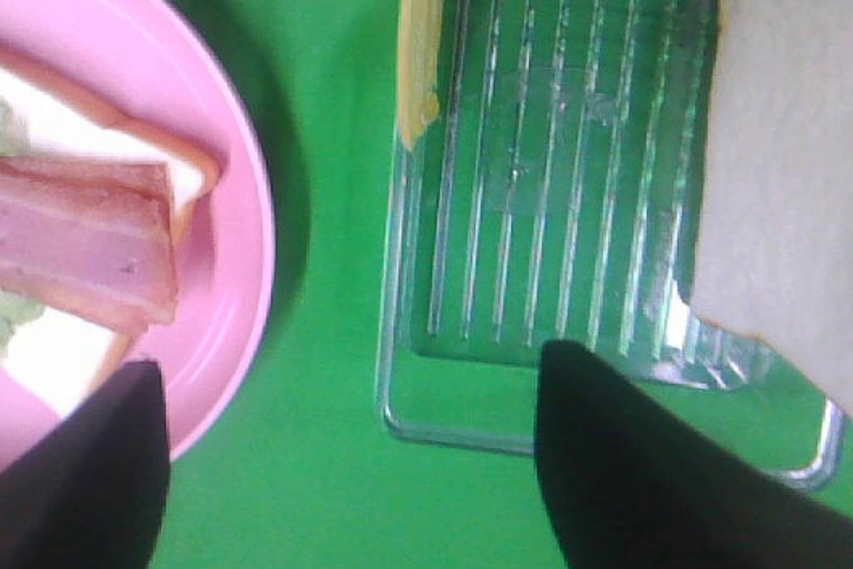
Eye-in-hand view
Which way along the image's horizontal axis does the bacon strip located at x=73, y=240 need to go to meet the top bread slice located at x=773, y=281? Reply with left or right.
right
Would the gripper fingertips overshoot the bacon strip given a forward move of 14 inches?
Yep.
